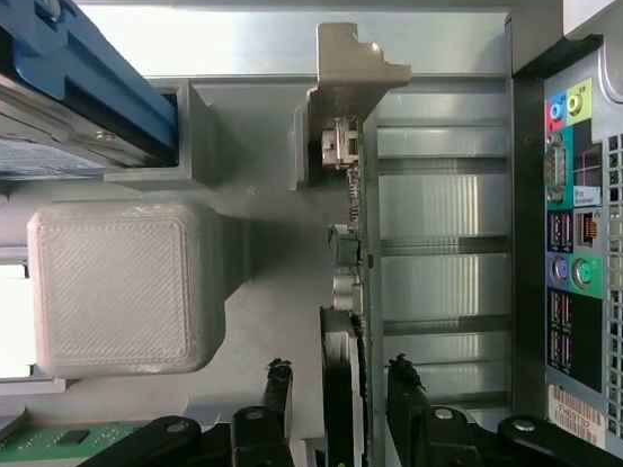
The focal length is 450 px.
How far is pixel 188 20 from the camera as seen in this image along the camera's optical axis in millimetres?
214

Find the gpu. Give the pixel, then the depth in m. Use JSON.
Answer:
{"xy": [341, 402], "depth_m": 0.135}

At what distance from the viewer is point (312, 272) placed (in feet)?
0.697

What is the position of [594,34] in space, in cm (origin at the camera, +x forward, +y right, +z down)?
(16.0, 10.3, -7.3)

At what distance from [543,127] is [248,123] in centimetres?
13.6

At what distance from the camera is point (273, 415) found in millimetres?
103

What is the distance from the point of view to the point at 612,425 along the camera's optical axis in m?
0.161

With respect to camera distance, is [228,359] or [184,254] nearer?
[184,254]

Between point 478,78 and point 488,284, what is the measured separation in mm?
102

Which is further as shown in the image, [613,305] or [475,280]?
[475,280]

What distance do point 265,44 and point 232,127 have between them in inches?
1.72

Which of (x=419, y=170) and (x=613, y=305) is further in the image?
(x=419, y=170)

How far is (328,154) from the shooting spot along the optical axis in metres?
0.150

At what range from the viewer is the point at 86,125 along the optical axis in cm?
11.2

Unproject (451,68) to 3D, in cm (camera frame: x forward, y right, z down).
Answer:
(21.6, 6.8, -8.1)

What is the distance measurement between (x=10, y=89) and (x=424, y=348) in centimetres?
19.5

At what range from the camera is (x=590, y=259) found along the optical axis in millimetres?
170

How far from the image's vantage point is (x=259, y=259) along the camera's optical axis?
0.211 meters
